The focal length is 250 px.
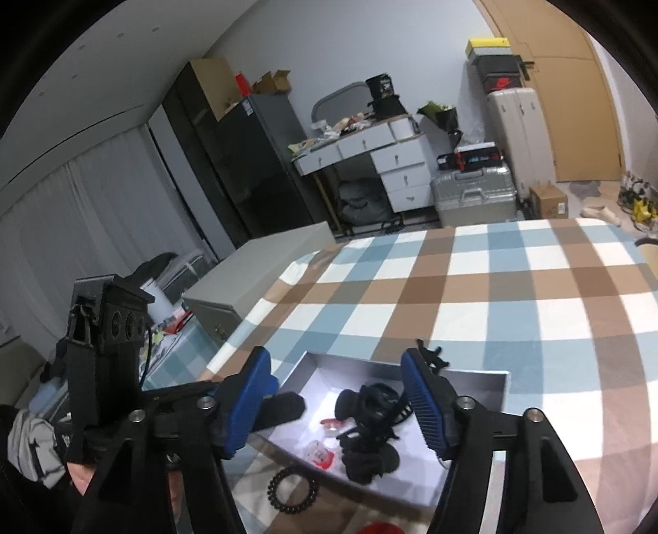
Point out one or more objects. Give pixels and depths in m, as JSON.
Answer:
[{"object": "checked cloth", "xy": [493, 288], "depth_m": 0.283}, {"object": "grey box", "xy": [473, 375], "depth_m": 0.147}]

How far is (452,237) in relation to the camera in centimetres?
43.0

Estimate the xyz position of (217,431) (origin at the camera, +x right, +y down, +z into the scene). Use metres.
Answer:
(-0.036, 0.045, 0.062)

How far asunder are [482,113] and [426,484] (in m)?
2.069

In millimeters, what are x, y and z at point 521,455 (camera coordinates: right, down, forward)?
(57, 52, 48)

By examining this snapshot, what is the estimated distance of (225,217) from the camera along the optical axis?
261.4cm

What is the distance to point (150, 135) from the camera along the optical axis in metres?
2.175

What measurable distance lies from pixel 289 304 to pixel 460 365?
32.9 centimetres

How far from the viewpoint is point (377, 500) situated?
144 millimetres

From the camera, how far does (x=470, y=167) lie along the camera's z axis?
3.542ft

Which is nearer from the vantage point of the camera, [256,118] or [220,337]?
[220,337]

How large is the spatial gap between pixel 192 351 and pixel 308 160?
1536 mm

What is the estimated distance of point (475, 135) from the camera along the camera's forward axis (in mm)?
1206

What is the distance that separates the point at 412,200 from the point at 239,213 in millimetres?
1775

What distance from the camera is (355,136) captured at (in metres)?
1.442

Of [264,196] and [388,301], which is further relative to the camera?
[264,196]

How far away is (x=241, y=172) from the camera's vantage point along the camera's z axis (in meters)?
2.056

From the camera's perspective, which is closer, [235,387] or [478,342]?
[235,387]
